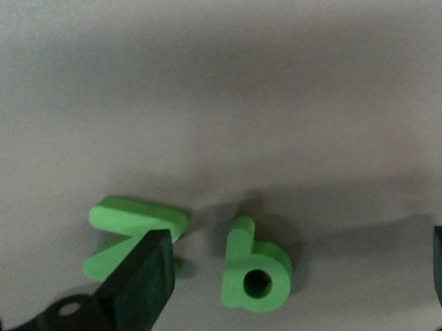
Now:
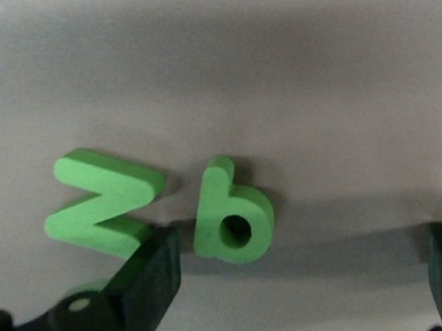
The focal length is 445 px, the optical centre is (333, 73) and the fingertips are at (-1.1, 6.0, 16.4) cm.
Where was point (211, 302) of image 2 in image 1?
out of view
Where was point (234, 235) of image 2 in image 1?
[256, 286]
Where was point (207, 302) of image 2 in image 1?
out of view
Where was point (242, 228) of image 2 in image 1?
[263, 280]
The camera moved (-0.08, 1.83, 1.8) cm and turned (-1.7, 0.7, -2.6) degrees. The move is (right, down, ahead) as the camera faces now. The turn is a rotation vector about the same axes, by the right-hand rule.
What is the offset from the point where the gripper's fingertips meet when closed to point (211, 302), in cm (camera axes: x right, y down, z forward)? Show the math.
Match in image 1: out of view, so can't triangulate
Estimated depth ≈ 15.4 cm
Right of the camera = (x - centre x) * depth / focal length = (211 - 333) * 15.4 / 445 = -4.2 cm
Down from the camera = (y - centre y) * depth / focal length = (302 - 73) * 15.4 / 445 = 7.9 cm
Offset = (right, down, depth) - fingertips = (-4.2, 7.9, 15.4) - (-1.1, 6.0, 16.4) = (-3.1, 1.9, -1.0) cm
Is that point where the fingertips would close? no
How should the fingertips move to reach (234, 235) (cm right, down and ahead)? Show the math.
Match in image 1: (256, 286)
Lens distortion: small
With the camera's turn undone = (256, 286) rotated by (1.7, -0.7, 2.6) degrees = (242, 267)
Shift in y = 267 - 235 = 32 px
Pixels from centre = 267 - 73 = 194 px
Depth = (focal length * move down - pixels from centre * move ahead) / shift = (445 * 1.83 - 194 * 1.8) / 32 = (814.35 - 349.2) / 32 = 465.15 / 32 = 14.5 cm
Right of the camera = (x - centre x) * depth / focal length = (234 - 333) * 14.5 / 445 = -3.2 cm
Down from the camera = (y - centre y) * depth / focal length = (235 - 73) * 14.5 / 445 = 5.3 cm
Offset = (right, down, depth) - fingertips = (-3.2, 5.3, 14.5) - (-1.1, 6.0, 16.4) = (-2.1, -0.7, -1.9) cm
Is that point where the fingertips would close? maybe
